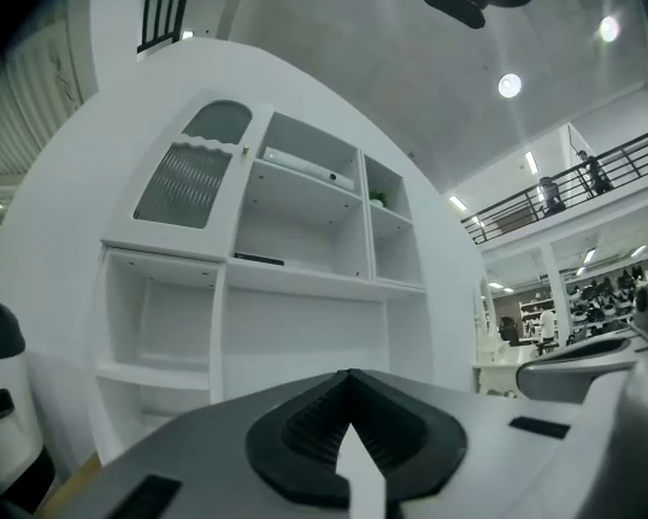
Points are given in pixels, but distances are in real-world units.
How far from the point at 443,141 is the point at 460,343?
13.628 feet

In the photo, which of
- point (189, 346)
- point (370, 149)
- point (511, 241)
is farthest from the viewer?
point (511, 241)

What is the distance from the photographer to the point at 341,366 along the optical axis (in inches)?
24.94

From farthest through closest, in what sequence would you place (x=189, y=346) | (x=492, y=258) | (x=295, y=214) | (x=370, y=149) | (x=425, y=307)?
(x=492, y=258)
(x=370, y=149)
(x=295, y=214)
(x=425, y=307)
(x=189, y=346)

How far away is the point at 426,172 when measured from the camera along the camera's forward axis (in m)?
3.77

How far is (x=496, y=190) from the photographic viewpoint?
2973mm

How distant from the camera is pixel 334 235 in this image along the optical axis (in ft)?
2.64

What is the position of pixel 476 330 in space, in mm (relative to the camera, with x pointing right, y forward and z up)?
(1399, 1262, -639)

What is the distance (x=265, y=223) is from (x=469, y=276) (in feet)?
6.22

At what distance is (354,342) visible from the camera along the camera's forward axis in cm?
69.8

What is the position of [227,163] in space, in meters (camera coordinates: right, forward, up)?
(-0.265, 0.446, 0.263)

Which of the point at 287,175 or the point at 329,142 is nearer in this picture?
the point at 287,175

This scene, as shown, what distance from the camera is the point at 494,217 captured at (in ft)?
9.69

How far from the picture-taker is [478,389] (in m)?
1.00

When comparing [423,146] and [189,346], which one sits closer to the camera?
[189,346]

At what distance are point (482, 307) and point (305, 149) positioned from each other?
76.96 inches

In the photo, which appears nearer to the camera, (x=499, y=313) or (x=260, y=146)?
(x=260, y=146)

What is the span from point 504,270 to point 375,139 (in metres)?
4.12

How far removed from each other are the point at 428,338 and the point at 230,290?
0.74 metres

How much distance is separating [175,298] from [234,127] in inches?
22.11

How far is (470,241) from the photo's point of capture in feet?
6.28

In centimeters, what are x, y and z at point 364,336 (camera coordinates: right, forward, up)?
(17.1, 72.8, -33.4)

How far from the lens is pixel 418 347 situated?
0.62m
